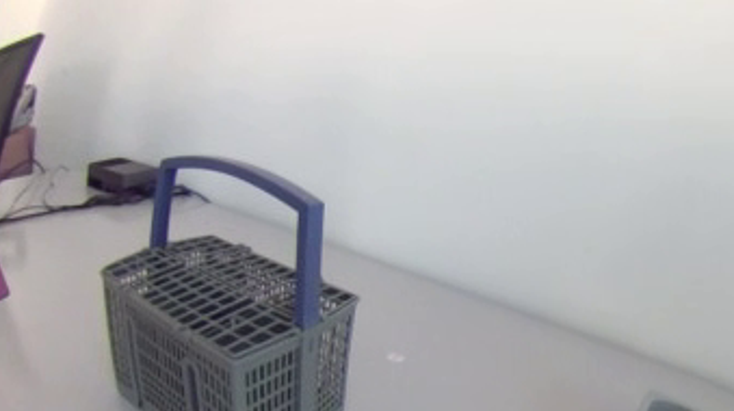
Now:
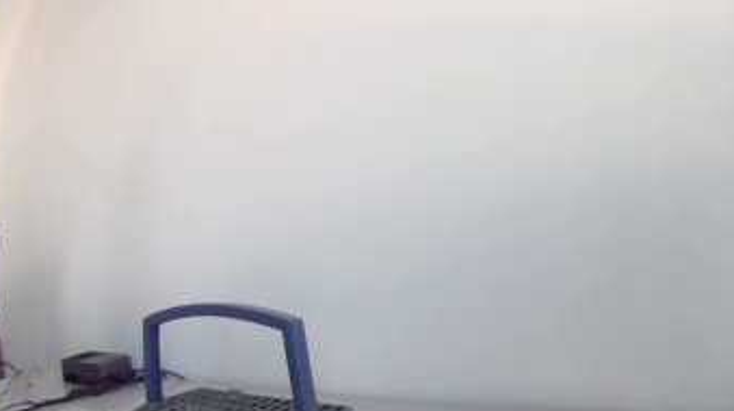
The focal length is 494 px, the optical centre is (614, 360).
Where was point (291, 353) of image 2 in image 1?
[302, 239]
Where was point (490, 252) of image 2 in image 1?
[552, 153]
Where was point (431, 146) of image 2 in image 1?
[521, 28]
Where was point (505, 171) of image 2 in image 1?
[591, 76]
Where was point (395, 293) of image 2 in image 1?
[442, 167]
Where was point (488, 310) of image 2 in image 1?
[532, 211]
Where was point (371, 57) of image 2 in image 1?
out of view
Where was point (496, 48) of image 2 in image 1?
out of view
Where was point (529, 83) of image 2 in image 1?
out of view
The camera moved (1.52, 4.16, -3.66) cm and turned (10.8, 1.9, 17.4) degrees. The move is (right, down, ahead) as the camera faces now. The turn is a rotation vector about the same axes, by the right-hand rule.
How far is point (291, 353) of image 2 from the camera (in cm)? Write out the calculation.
Match in image 1: (302, 239)
Lens distortion: too large to triangulate
Depth by eye ≈ 30.4 cm
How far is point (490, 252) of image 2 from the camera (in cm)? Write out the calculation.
Match in image 1: (552, 153)
Lens distortion: too large to triangulate
Depth by eye ≈ 77.4 cm
